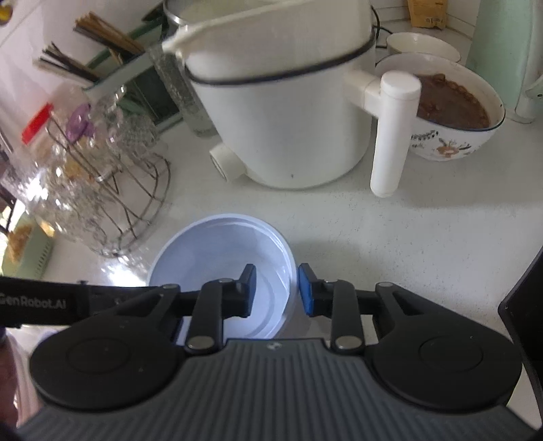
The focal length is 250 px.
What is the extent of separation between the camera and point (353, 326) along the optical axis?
6.2cm

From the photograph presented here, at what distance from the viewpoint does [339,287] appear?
0.090 meters

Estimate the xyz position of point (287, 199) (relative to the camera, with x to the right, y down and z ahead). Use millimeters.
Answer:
(14, -7, 252)

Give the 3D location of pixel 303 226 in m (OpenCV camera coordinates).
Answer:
(0.027, 0.018, 0.232)

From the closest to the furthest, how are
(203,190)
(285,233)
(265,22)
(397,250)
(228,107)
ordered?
1. (265,22)
2. (228,107)
3. (397,250)
4. (285,233)
5. (203,190)

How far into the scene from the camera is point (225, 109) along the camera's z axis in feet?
0.582

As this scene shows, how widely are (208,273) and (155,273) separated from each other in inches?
1.73

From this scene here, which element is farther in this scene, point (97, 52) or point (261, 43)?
point (97, 52)

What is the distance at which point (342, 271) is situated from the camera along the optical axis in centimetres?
20.1

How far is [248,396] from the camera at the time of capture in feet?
0.127

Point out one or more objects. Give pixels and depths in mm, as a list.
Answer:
- white electric cooking pot (288, 112): 169 mm
- pale counter (390, 237): 205 mm

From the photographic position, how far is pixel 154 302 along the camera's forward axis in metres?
0.076

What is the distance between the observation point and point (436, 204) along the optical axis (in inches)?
8.20

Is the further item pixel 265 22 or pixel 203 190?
pixel 203 190

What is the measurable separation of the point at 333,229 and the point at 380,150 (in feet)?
0.285

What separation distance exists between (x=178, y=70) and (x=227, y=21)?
0.585 feet

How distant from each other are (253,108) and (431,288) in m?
0.201

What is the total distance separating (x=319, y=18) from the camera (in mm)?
113
